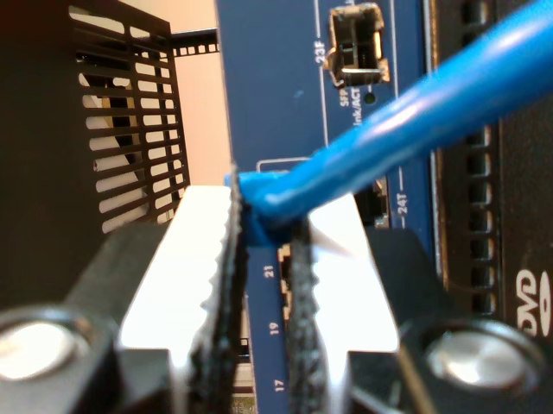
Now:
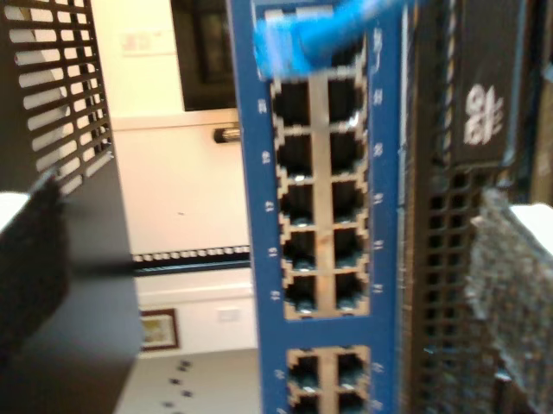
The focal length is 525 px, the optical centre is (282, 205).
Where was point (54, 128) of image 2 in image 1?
[128, 211]
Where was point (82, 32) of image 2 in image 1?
[168, 117]
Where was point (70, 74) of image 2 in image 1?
[151, 158]
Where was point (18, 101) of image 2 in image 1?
[93, 188]
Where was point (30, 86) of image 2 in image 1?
[107, 173]
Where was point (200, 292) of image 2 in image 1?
hidden
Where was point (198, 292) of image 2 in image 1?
hidden
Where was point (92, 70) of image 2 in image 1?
[175, 152]
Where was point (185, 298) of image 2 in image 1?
hidden
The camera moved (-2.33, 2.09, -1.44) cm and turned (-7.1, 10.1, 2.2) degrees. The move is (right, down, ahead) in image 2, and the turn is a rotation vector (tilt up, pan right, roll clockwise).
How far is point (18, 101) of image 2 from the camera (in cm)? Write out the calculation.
Match in image 1: (93, 188)
Lens distortion: small
Corrected for the turn = (93, 188) rotated by (7.1, -10.1, -2.2) degrees = (-25, 128)
Shift in x = -25 - 18 = -43 px
Pixels from centre = -25 - 282 = -307 px
Depth = (focal length * move right - pixels from centre * move ahead) / shift = (525 * (-2.33) - (-307) * (-1.44)) / (-43) = (-1223.25 - 442.08) / (-43) = -1665.33 / (-43) = 38.7 cm
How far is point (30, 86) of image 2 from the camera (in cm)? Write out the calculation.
Match in image 1: (107, 173)
Lens distortion: small
Corrected for the turn = (107, 173) rotated by (7.1, -10.1, -2.2) degrees = (-10, 111)
Shift in x = -10 - 30 = -40 px
Pixels from centre = -10 - 282 = -292 px
Depth = (focal length * move right - pixels from centre * move ahead) / shift = (525 * (-2.33) - (-292) * (-1.44)) / (-40) = (-1223.25 - 420.48) / (-40) = -1643.73 / (-40) = 41.1 cm
